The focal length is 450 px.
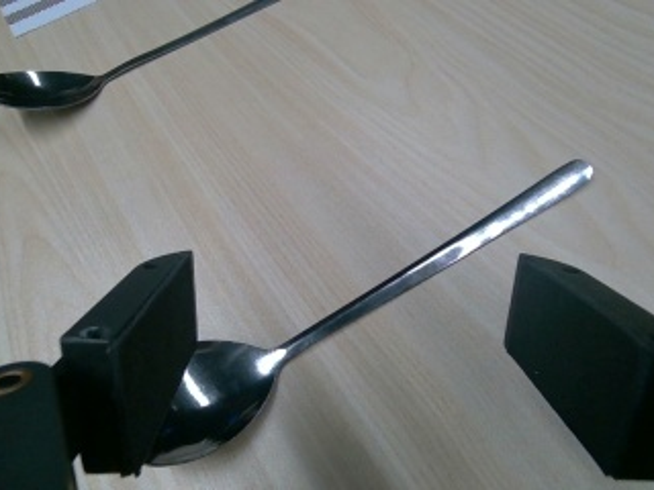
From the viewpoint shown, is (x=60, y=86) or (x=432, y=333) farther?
(x=60, y=86)

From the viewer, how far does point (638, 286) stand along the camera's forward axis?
149 mm

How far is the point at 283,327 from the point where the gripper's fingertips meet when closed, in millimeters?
48

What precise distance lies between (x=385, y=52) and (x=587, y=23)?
0.09m

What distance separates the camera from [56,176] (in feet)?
0.63

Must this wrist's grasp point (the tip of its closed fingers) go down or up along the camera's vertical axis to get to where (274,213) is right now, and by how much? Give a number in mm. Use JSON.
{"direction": "up", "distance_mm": 19}

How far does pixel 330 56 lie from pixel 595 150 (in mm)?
123

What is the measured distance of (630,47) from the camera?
0.658ft

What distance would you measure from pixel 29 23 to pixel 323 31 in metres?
0.18

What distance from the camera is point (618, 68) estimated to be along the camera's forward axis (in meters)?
0.20

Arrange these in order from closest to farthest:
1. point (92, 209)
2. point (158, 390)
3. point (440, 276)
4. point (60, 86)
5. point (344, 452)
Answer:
point (158, 390), point (344, 452), point (440, 276), point (92, 209), point (60, 86)

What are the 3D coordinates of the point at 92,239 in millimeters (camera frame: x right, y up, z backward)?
(-94, 2, -175)

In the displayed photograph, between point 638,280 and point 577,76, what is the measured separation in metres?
0.10

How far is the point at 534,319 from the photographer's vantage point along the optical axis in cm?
9.1

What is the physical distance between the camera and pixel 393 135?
0.617ft

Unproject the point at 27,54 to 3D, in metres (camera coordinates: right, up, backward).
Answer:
(-0.166, 0.106, -0.238)

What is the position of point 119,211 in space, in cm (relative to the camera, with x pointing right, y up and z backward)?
(-8.6, 1.4, -18.1)

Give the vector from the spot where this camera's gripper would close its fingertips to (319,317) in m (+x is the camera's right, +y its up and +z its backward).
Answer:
(-0.006, -0.018, -0.040)

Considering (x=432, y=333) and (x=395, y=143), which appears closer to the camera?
(x=432, y=333)

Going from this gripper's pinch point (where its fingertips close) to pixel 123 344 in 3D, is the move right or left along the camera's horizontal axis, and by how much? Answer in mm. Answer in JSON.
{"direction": "left", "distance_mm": 34}

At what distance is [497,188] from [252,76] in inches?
4.91

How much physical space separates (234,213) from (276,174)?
2.4 cm

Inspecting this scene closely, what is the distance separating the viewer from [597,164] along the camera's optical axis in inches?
6.81

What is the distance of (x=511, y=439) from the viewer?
13.0 centimetres

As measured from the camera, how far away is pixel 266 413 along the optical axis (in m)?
0.14

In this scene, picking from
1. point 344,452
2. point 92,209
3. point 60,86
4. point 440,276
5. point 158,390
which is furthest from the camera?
point 60,86

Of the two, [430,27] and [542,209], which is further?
[430,27]
